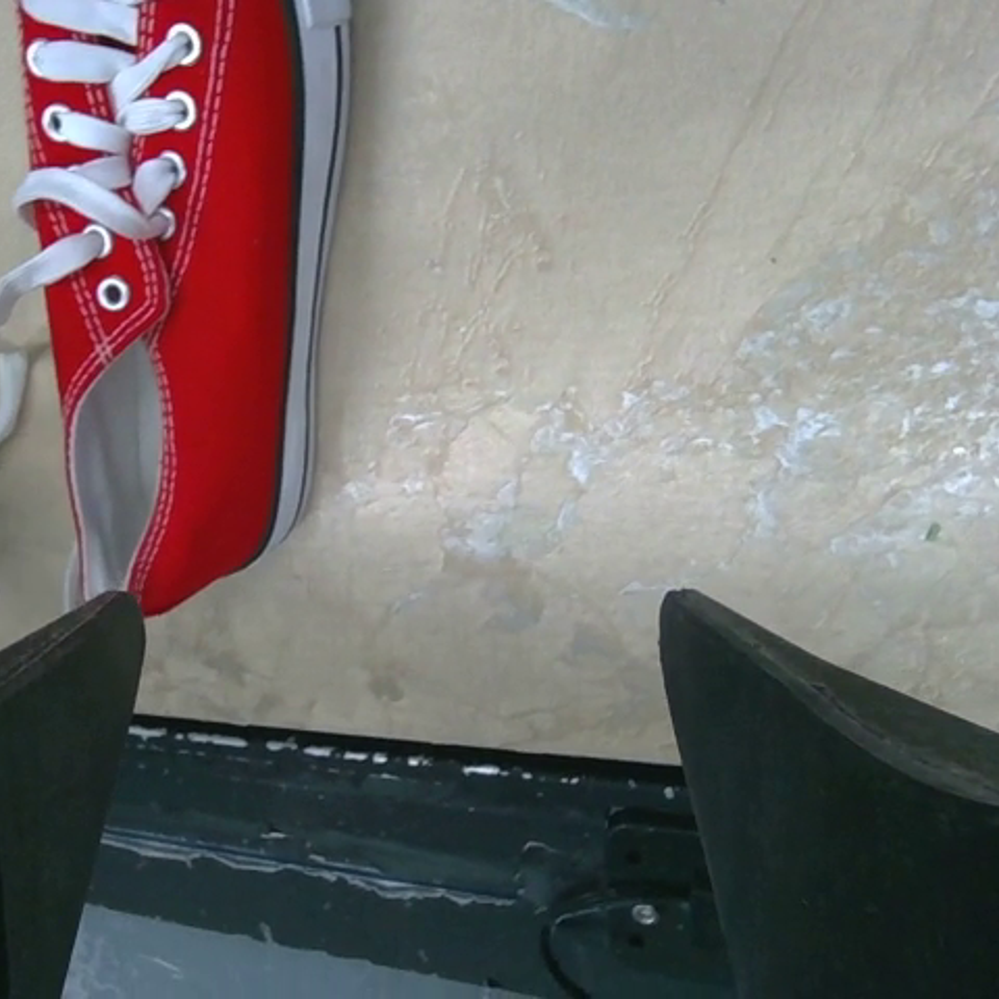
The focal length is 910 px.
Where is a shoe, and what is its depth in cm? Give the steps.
Position in the image: (173, 198)
Edge pixels: (15, 268), (317, 318)
Apparent size = √((317 − 15)² + (318 − 268)²) = 306 px
Actual size ≈ 8.7 cm
Depth = focal length × actual size ÷ apparent size = 910 × 8.7 ÷ 306 = 25.9 cm
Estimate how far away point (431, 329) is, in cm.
28.2
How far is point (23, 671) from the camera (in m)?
0.10
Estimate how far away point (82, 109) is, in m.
0.24
